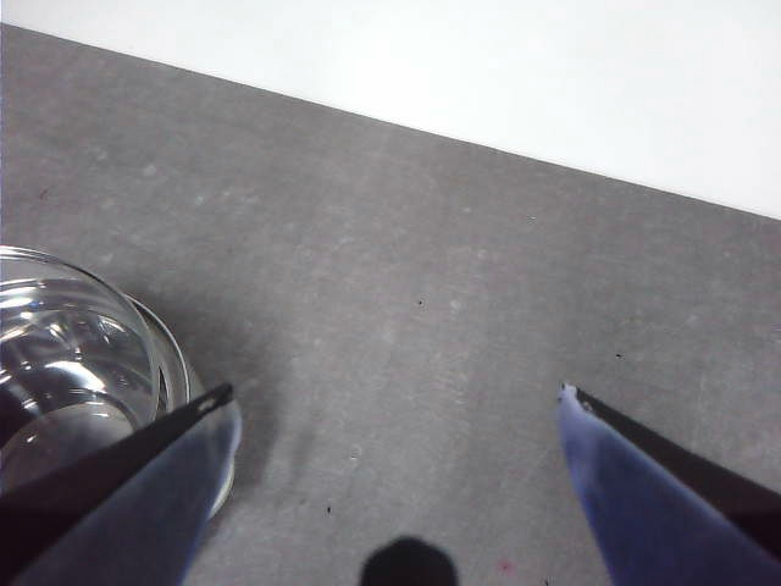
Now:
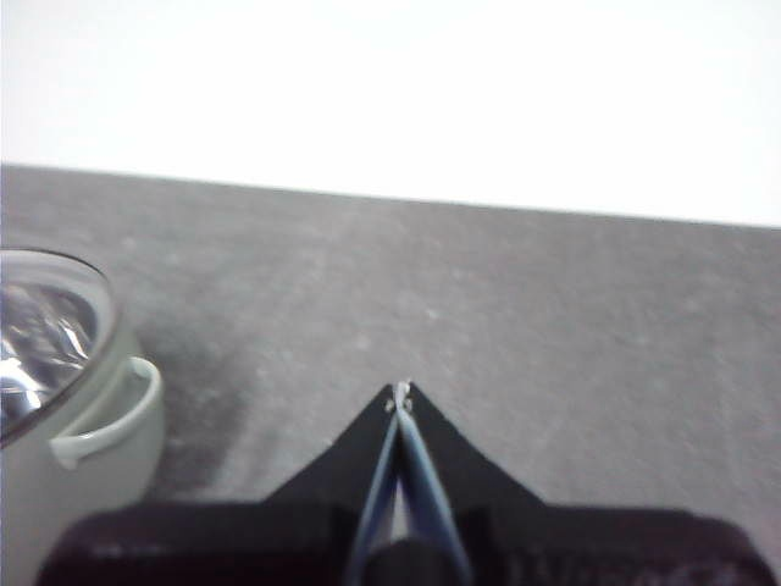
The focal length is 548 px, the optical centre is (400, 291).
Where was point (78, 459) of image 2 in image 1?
hidden
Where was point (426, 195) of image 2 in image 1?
[458, 136]
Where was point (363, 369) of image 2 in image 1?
[388, 366]
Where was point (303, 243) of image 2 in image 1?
[330, 194]
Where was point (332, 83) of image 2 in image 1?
[374, 5]
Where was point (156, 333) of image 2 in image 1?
[195, 303]
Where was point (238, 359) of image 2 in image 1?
[275, 343]
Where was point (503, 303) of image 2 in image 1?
[521, 298]
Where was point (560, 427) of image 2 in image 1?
[554, 449]
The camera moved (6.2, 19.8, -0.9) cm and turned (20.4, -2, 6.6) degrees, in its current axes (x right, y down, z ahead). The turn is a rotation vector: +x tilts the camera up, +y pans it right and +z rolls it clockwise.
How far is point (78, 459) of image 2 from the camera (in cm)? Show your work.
Match in image 1: hidden, so can't triangulate
Depth ≈ 29.9 cm
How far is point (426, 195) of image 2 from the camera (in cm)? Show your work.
Match in image 1: (458, 136)
Lens distortion: small
With the camera's turn undone = (458, 136) rotated by (-20.4, 2, -6.6) degrees = (469, 328)
Disparity in y = 328 - 195 = 133 px
Pixels from centre = 328 - 291 = 37 px
Depth = (focal length · move down - pixels from centre · move ahead) / disparity = (548 · 19.8 - 37 · (-0.9)) / 133 = (10850.4 - (-33.3)) / 133 = 10883.7 / 133 = 81.8 cm
